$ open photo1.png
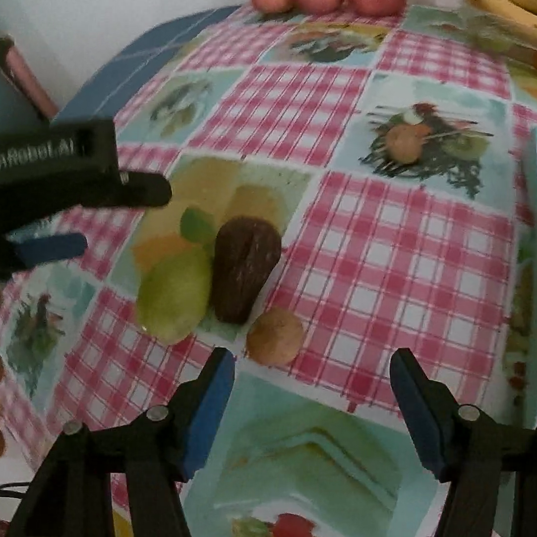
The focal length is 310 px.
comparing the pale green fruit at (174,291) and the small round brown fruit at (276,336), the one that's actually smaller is the small round brown fruit.
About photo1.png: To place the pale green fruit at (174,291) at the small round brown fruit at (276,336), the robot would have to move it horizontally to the right in the image.
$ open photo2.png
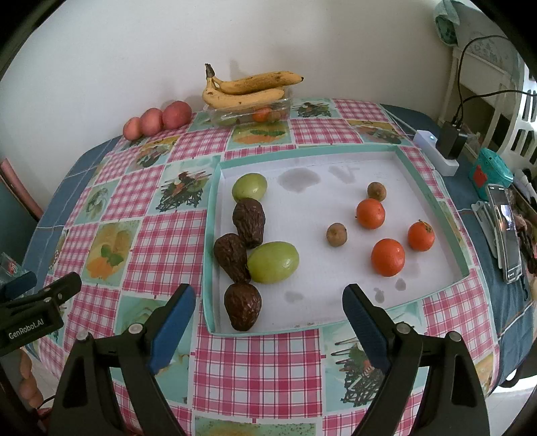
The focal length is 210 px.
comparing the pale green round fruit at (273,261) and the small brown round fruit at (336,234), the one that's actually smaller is the small brown round fruit.
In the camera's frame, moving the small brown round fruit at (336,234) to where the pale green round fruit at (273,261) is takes 7 cm left, 2 cm down and 2 cm back.
